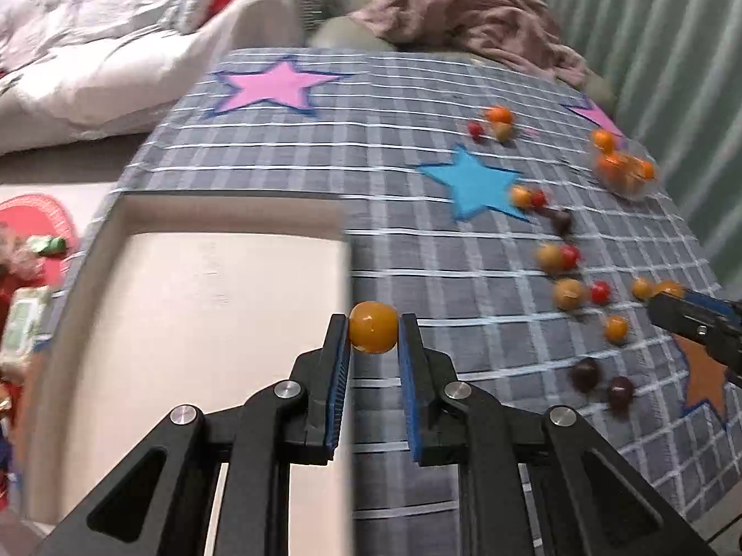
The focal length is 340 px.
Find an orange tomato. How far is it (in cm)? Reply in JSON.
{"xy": [374, 326], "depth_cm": 11.4}
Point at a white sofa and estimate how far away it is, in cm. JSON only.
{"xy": [110, 46], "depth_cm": 86.5}
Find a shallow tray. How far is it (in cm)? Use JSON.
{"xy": [193, 312], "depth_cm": 21.6}
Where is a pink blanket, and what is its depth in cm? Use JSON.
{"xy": [471, 8], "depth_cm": 82.7}
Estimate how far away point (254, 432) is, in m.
0.062
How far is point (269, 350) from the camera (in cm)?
20.8
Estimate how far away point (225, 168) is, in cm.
32.8
